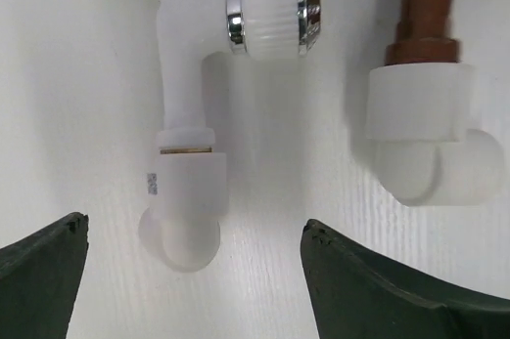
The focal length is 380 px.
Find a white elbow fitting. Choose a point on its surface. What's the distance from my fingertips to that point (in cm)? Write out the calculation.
Where the fingertips would meet: at (192, 227), depth ≈ 14.9 cm
White elbow fitting: at (436, 161), depth ≈ 14.4 cm
Ahead = object depth − fingertip depth = 14.4 − 14.9 = -0.5 cm
Right of the fingertips ≈ 9.3 cm
Down from the fingertips ≈ -2.5 cm
Total distance = √(ahead² + right² + down²) = √((-0.5)² + 9.3² + (-2.5)²) = 9.6 cm
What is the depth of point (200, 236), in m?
0.18
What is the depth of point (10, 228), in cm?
24.0
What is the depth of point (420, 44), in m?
0.14
